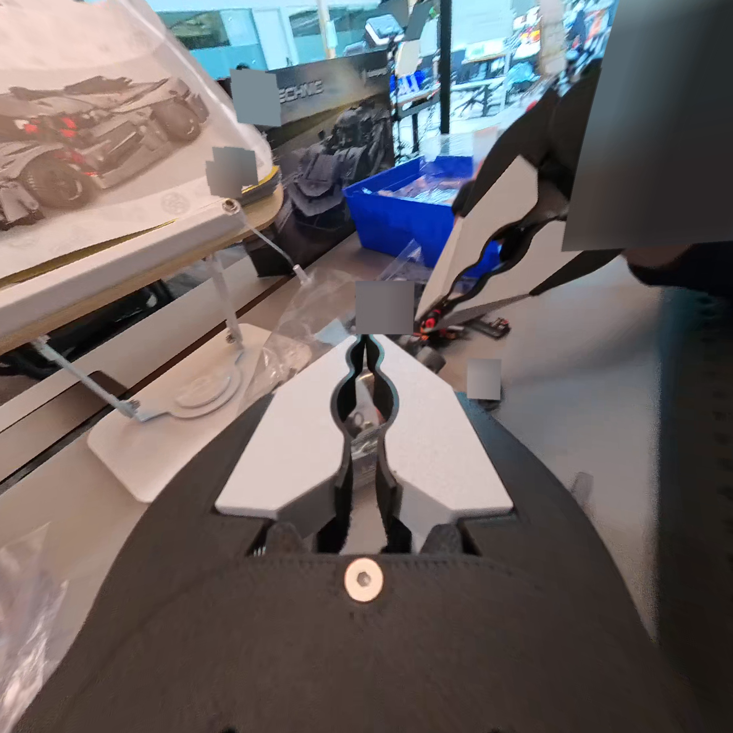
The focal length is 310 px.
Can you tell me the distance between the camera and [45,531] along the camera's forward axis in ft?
0.880

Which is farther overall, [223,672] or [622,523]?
[622,523]

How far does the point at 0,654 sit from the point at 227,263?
8.182 feet

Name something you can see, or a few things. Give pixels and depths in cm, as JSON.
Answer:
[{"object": "assembly", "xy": [491, 327], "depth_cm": 35.2}, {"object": "instruction booklet", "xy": [99, 119], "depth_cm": 23.3}, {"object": "white table", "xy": [575, 396], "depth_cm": 27.6}, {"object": "white stand", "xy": [159, 436], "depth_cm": 32.1}, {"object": "blue bin", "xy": [396, 214], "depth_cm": 45.7}, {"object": "dark set box", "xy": [337, 131], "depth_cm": 53.3}]

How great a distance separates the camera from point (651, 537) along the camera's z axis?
0.194 metres

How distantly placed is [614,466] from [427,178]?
56.9 centimetres

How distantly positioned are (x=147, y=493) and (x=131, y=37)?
1.278ft

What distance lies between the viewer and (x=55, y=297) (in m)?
0.198

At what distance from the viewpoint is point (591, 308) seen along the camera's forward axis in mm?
356

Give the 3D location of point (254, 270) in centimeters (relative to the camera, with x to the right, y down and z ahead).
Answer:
(-21.5, -18.6, 59.3)

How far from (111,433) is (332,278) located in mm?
338

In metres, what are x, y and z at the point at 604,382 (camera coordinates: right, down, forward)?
(0.218, 0.015, 0.282)

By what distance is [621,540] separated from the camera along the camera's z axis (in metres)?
0.196

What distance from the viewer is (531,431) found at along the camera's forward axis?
259 millimetres

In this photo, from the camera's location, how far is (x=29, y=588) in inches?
9.26

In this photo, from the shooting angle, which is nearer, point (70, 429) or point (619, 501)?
point (619, 501)

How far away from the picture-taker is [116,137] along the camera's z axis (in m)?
0.236

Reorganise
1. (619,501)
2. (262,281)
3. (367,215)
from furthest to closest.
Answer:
(262,281)
(367,215)
(619,501)
